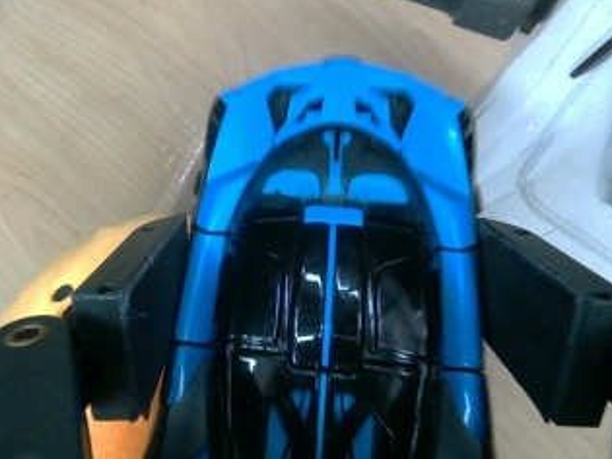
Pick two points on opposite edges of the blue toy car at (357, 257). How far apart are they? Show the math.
Physical size ≈ 5.7 cm
Edge pixels: (189, 257), (473, 257)
Size in the image = 473 - 189 = 284 px
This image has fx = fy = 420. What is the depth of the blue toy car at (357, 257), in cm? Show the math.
Depth = focal length * physical size / size in the image = 420 * 5.7 / 284 = 8.4 cm
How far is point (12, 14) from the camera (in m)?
0.254
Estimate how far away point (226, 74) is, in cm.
23.7
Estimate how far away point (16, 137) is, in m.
0.232
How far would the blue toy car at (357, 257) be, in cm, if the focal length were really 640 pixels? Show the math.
Depth = focal length * physical size / size in the image = 640 * 5.7 / 284 = 12.8 cm
